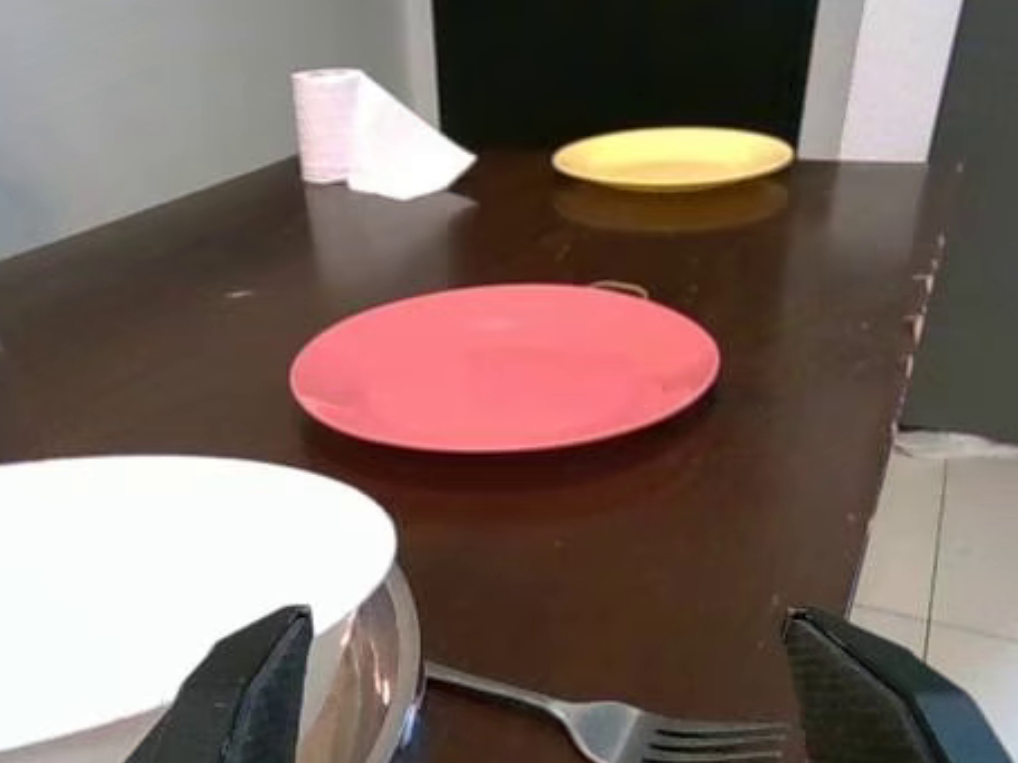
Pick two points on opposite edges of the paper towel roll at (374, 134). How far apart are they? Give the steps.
Actual size ≈ 16.9 cm
Edges: (295, 120), (471, 152)
Apparent size = sqrt((471 - 295)^2 + (152 - 120)^2) = 179 px
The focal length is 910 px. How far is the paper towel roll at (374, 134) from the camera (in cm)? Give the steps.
Distance = focal length * actual size / apparent size = 910 * 16.9 / 179 = 85.9 cm
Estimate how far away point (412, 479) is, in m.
0.365
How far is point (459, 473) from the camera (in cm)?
36.7
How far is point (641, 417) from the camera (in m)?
0.386
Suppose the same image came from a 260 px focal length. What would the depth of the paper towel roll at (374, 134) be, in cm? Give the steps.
Distance = focal length * actual size / apparent size = 260 * 16.9 / 179 = 24.5 cm
